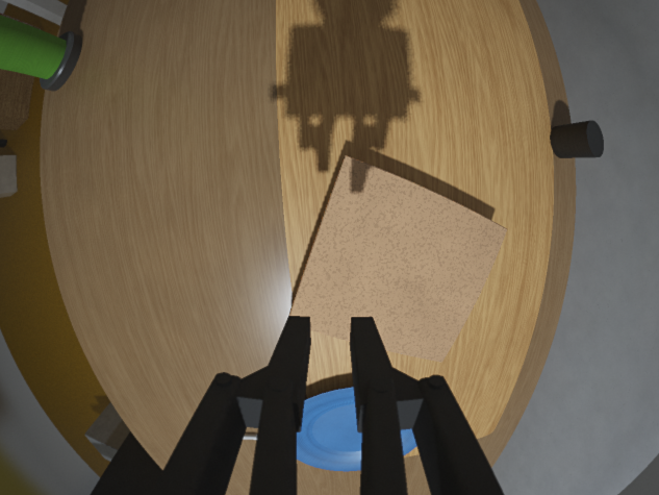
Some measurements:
**Question:** Is the cylinder at (x=577, y=140) further back in the scene than the plate at (x=335, y=432)? Return a boolean.
**Answer:** False

**Question:** What distance separates the box at (x=396, y=262) from the camera?
**Answer:** Estimated at 199 mm.

**Question:** Tell me the distance from the camera to point (x=334, y=132).
**Answer:** That's 203 mm.

**Question:** Find the distance between the plate at (x=335, y=432) and the box at (x=396, y=262).
**Answer:** approx 245 mm

**Question:** In this picture, how far from the camera is point (x=350, y=419)?
**Answer:** It's roughly 271 mm from the lens.

